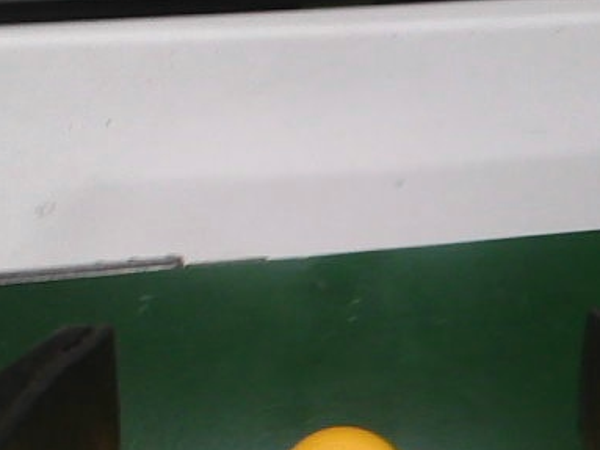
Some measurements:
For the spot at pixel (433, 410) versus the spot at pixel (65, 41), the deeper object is the spot at pixel (65, 41).
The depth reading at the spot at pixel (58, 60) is 43.8 centimeters.
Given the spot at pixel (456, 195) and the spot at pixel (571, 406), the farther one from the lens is the spot at pixel (456, 195).
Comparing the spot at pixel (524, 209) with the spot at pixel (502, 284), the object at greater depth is the spot at pixel (524, 209).
